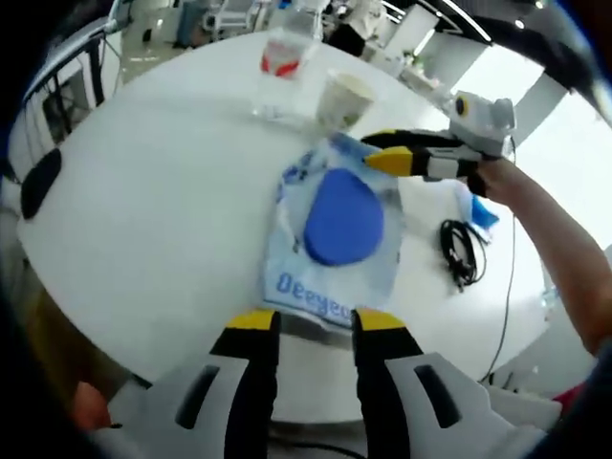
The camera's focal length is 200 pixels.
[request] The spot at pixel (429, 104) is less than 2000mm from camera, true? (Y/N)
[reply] Y.
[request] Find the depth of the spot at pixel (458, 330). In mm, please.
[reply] 186
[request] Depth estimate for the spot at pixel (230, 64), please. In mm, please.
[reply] 289
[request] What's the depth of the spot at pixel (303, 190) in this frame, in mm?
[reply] 187
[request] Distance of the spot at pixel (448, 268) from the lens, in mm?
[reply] 229
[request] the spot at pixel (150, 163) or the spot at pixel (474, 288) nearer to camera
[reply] spot at pixel (150, 163)
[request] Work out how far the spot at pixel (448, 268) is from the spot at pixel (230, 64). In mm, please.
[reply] 522
